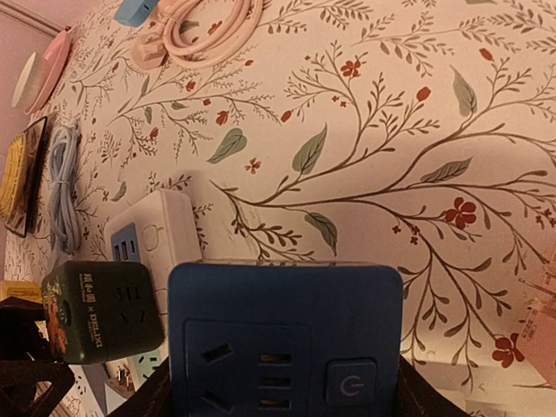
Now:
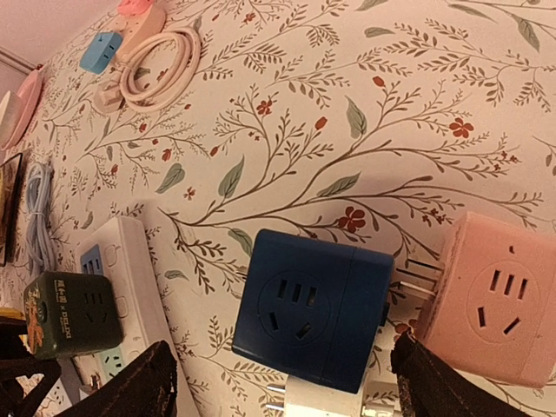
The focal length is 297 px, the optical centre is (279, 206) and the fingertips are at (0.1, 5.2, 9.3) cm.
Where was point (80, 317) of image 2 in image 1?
[113, 317]
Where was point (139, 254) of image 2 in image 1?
[185, 236]
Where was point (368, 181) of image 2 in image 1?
[480, 169]
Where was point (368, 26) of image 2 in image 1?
out of view
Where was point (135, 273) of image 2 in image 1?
[181, 260]
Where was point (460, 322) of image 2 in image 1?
out of view
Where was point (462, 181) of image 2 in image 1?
out of view
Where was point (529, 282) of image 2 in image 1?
out of view
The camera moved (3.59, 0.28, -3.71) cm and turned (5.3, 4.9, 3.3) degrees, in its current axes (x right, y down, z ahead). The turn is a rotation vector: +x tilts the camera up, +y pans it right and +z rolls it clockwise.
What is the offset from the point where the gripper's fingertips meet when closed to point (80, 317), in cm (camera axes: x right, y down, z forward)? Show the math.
Same point in image 1: (113, 317)
Lens distortion: too large to triangulate
Depth by eye ≈ 15.7 cm
Right of the camera ≈ -13.2 cm
Down from the camera ≈ 7.4 cm
Offset = (right, down, depth) - fingertips = (-13.2, 7.4, 15.7) - (0.1, 5.2, 9.3) = (-13.3, 2.2, 6.4) cm
Between the fingers? no
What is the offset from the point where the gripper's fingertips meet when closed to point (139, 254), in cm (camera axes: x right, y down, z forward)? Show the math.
Same point in image 1: (185, 236)
Lens distortion: too large to triangulate
Depth by eye ≈ 21.1 cm
Right of the camera ≈ -10.9 cm
Down from the camera ≈ 3.7 cm
Offset = (right, down, depth) - fingertips = (-10.9, 3.7, 21.1) - (0.1, 5.2, 9.3) = (-11.0, -1.5, 11.8) cm
Between the fingers? no
